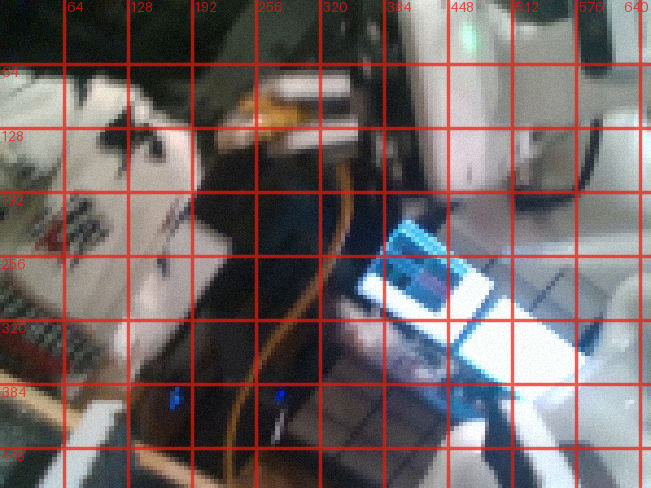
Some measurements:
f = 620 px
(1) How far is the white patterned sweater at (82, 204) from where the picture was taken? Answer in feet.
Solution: 3.7
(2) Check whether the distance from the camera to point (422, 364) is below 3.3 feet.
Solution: no
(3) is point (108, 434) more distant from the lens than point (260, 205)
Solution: no
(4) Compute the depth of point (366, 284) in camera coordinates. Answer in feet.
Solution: 8.7
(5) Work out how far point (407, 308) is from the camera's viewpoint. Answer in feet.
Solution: 8.7
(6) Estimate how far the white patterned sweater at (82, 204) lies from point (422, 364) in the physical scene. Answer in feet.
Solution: 5.2
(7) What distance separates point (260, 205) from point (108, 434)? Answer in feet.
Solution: 8.6
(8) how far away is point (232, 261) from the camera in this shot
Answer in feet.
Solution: 9.0
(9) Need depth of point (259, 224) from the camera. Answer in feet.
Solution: 8.9
